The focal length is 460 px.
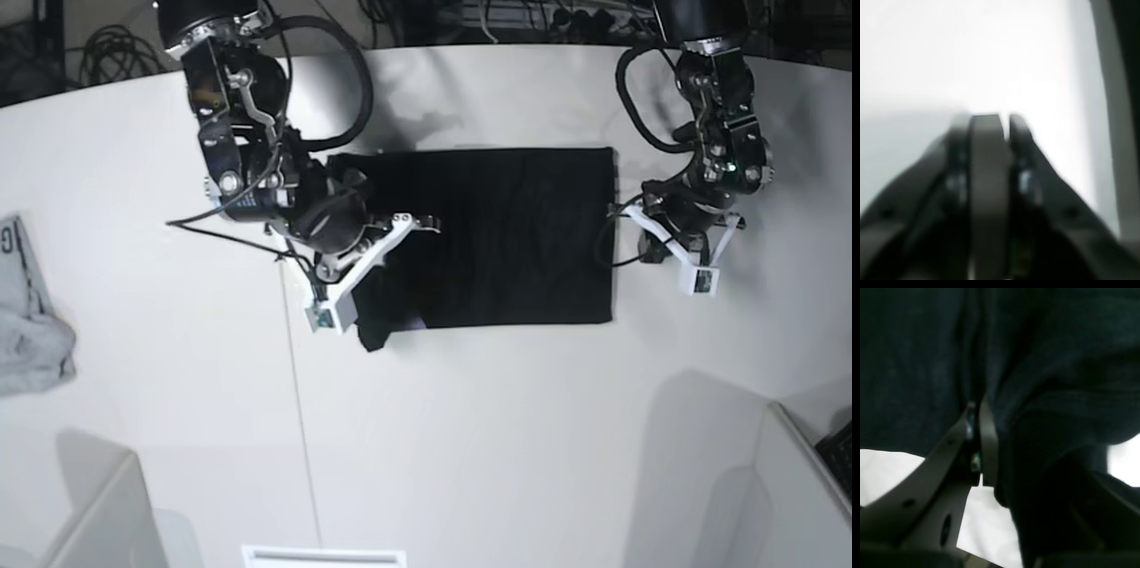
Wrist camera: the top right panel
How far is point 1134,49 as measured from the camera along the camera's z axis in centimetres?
12.9

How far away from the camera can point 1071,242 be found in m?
0.077

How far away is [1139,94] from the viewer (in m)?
0.129

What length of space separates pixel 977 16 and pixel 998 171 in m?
0.051

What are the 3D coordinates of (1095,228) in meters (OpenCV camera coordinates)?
(0.017, 0.015, 0.081)

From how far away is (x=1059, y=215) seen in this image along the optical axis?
8.4cm

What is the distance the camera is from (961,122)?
12.5cm

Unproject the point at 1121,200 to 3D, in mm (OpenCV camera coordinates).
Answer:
(33, 17, 127)

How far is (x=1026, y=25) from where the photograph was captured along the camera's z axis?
129 mm

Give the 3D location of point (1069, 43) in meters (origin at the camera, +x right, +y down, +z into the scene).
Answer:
(0.019, -0.027, 0.129)

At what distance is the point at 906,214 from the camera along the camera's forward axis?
0.273 ft

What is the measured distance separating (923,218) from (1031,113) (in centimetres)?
5.2

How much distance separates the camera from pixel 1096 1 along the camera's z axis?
0.428 ft

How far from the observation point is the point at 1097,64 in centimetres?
12.9
